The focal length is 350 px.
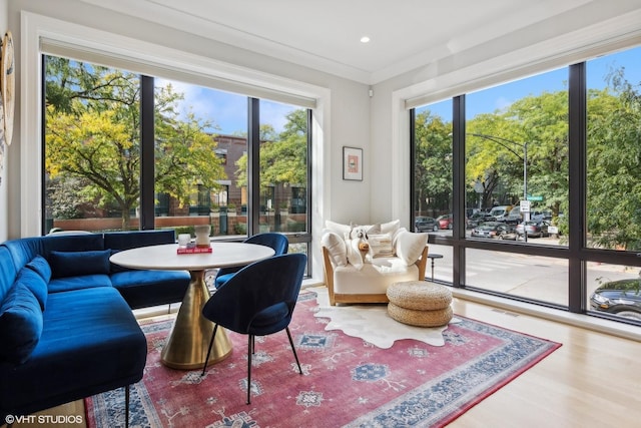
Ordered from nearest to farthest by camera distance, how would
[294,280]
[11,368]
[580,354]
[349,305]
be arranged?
[11,368] → [294,280] → [580,354] → [349,305]

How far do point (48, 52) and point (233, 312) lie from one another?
280 cm

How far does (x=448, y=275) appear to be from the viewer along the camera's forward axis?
4352 millimetres

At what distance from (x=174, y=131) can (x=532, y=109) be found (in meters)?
3.71

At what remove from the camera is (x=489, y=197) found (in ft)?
13.0

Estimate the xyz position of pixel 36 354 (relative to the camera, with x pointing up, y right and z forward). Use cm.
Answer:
(-57, -116, 144)

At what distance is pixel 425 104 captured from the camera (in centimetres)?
445

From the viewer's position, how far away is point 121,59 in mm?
3291

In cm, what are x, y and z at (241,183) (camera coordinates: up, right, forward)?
(36, -94, 421)

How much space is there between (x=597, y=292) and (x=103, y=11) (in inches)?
200

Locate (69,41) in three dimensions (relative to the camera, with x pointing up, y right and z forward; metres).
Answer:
(1.48, -2.16, 3.04)

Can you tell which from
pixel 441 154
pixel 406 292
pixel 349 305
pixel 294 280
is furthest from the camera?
pixel 441 154

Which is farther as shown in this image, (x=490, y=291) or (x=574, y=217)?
(x=490, y=291)

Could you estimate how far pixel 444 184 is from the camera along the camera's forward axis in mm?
4406

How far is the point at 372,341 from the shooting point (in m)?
2.81

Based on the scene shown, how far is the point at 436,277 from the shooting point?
14.7 feet

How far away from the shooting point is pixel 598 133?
3.10 m

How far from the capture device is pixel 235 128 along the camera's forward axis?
13.6 ft

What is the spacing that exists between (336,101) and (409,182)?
147cm

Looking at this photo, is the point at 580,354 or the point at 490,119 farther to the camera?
the point at 490,119

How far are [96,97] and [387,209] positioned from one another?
3.53 meters

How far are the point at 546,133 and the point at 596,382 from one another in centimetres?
231

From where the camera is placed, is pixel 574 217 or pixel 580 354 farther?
pixel 574 217
